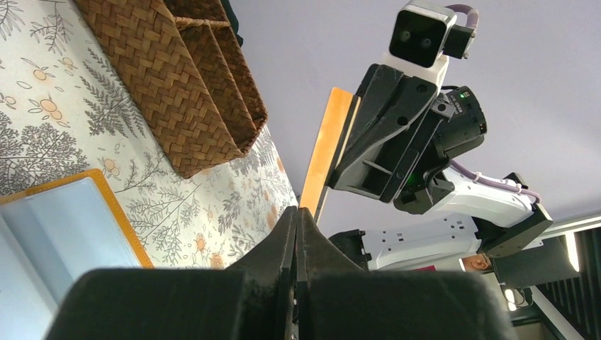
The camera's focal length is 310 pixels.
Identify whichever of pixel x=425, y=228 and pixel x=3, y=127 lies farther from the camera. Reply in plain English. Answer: Pixel x=425, y=228, it's more distant.
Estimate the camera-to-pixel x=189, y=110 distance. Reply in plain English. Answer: 31.0 cm.
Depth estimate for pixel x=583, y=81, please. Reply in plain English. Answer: About 69.6 cm from the camera.
